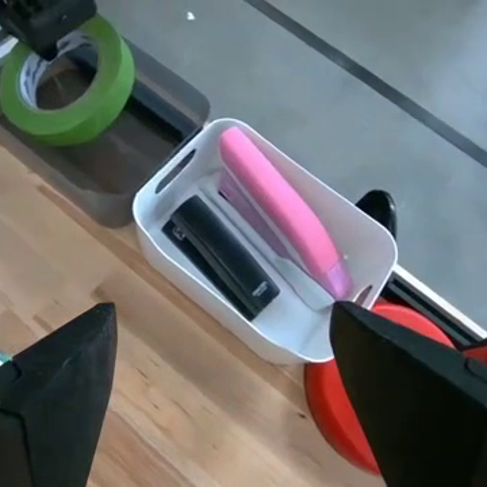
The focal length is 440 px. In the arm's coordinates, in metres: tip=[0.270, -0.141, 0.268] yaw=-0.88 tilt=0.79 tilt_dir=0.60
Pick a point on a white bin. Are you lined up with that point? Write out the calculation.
White bin: pixel (287, 313)
Going straight down, the gripper lands at: (169, 406)
Gap right in the image ≈ 0.106 m
Gap up in the image ≈ 0.083 m
Image right, in the arm's axes = (cos(yaw), sin(yaw)) = (cos(-0.88), sin(-0.88)) = (0.637, -0.771)
Image up, in the arm's axes = (-sin(yaw), cos(yaw)) = (0.771, 0.637)
Move = gap right × image right + gap up × image up = 0.106 × (0.637, -0.771) + 0.083 × (0.771, 0.637) = (0.132, -0.029) m
Goal = tip + move = (0.270, -0.141) + (0.132, -0.029) = (0.402, -0.170) m
Length of the move = √(0.132² + (-0.029)²) = 0.135 m
Lined up (within 0.02 m)? 0.135 ≥ 0.02, so no
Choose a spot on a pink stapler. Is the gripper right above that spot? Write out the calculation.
Pink stapler: pixel (257, 191)
Going straight down, the gripper lands at: (169, 406)
Gap right in the image ≈ 0.066 m
Gap up in the image ≈ 0.168 m
Image right, in the arm's axes = (cos(yaw), sin(yaw)) = (cos(-0.88), sin(-0.88)) = (0.637, -0.771)
Image up, in the arm's axes = (-sin(yaw), cos(yaw)) = (0.771, 0.637)
Move = gap right × image right + gap up × image up = 0.066 × (0.637, -0.771) + 0.168 × (0.771, 0.637) = (0.172, 0.056) m
Goal = tip + move = (0.270, -0.141) + (0.172, 0.056) = (0.442, -0.085) m
Length of the move = √(0.172² + 0.056²) = 0.181 m
Lined up (within 0.02 m)? 0.181 ≥ 0.02, so no
